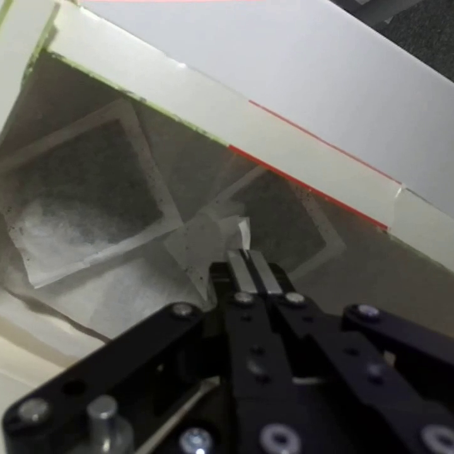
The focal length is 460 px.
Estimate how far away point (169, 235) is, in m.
0.227
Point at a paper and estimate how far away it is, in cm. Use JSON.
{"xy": [77, 186], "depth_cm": 21.8}
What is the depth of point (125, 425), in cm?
9.3
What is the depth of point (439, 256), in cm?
17.9
